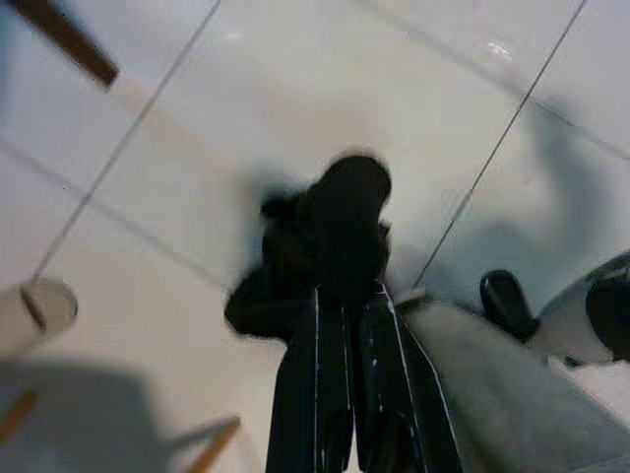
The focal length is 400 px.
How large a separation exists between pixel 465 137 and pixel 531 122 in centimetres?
10.9

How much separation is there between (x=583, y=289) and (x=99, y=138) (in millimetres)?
722

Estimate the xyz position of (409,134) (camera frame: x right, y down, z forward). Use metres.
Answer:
(0.154, -0.171, 0.671)

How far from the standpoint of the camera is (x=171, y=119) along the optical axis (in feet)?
2.18

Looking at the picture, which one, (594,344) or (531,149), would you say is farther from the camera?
(531,149)

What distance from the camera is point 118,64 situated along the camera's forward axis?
0.66m

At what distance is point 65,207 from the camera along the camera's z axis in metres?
0.66

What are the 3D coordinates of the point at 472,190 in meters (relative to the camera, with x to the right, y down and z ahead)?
(0.260, -0.077, 0.671)

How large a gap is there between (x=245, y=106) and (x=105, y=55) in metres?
0.24

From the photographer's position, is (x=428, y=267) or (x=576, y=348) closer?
(x=576, y=348)

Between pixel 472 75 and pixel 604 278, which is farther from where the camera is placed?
pixel 472 75

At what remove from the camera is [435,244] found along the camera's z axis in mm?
672

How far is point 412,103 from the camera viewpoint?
675mm

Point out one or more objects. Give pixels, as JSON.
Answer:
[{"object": "dark black cloth", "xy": [331, 236]}]

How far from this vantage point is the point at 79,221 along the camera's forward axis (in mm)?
653

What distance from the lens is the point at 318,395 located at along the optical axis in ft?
0.23

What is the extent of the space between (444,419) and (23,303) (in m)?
0.77

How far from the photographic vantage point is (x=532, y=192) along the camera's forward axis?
67.1 cm
